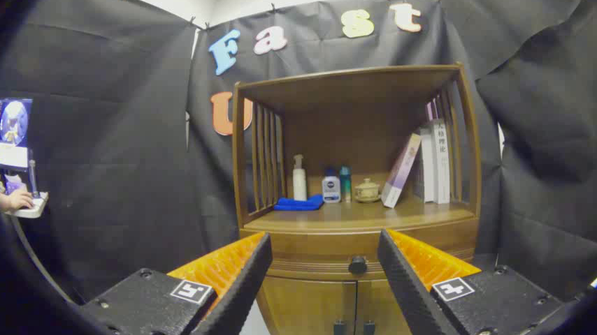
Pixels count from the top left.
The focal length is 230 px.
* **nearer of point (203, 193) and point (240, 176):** point (240, 176)
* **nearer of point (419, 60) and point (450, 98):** point (450, 98)
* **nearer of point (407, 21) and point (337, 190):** point (337, 190)
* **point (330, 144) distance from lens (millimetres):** 793
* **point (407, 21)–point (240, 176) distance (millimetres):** 1416
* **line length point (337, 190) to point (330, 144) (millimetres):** 190
